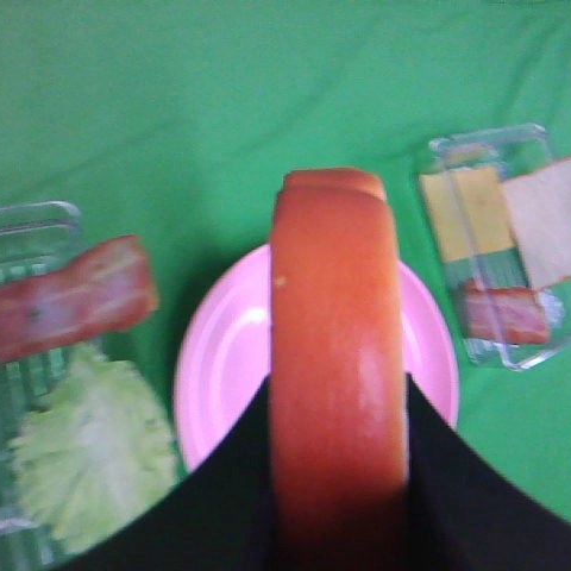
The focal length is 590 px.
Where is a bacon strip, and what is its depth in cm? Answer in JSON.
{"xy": [104, 292], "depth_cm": 29.3}
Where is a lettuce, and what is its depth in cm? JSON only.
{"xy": [93, 446], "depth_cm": 31.5}
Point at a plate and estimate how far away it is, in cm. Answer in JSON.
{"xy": [223, 363], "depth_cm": 37.5}
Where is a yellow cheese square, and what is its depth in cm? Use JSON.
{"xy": [476, 184], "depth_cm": 54.1}
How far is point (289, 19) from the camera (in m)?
0.484
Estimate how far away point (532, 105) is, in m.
0.620
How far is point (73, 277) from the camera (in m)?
0.312
